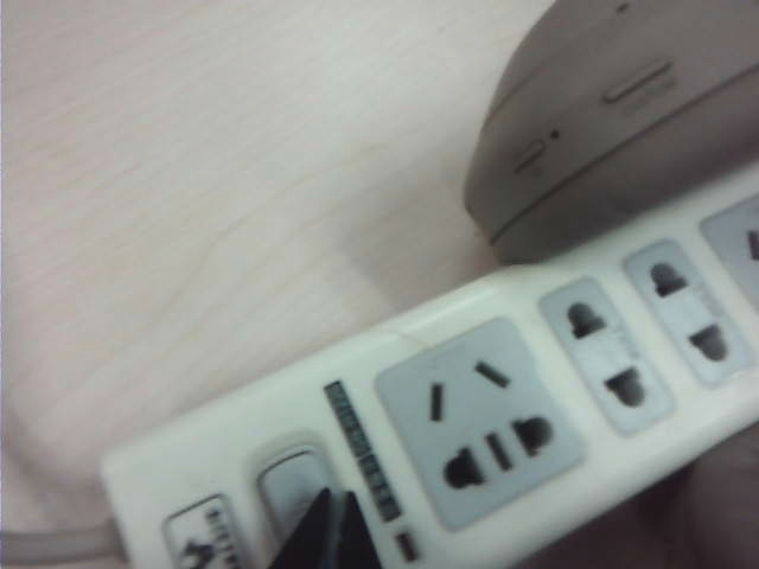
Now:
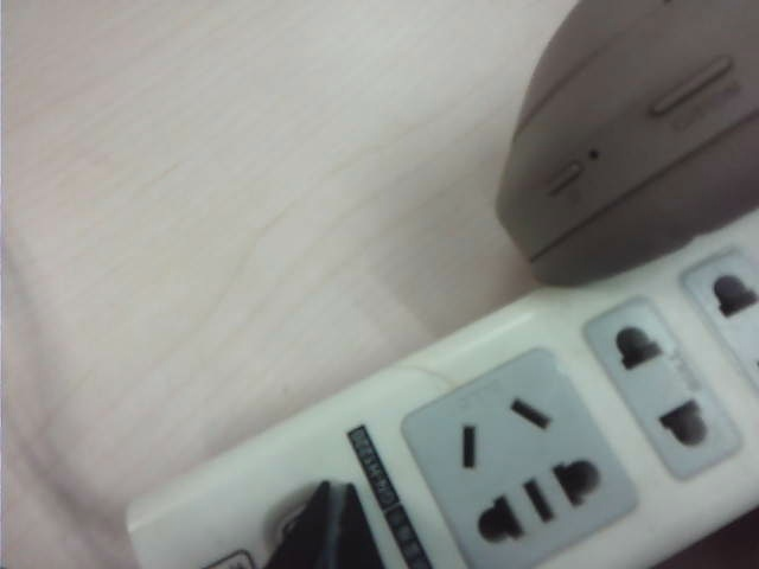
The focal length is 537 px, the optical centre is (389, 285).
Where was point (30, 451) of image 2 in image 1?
out of view
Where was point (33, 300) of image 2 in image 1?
out of view
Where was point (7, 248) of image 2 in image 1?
out of view
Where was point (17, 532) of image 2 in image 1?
out of view
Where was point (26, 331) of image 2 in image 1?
out of view
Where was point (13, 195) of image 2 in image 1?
out of view
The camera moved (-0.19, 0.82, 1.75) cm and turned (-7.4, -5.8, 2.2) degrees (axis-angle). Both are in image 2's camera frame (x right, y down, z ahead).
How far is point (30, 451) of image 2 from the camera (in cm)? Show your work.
In image 1: out of view, so can't triangulate
Depth by eye ≈ 12.4 cm
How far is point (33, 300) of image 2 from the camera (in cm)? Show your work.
In image 1: out of view, so can't triangulate
Depth by eye ≈ 13.1 cm
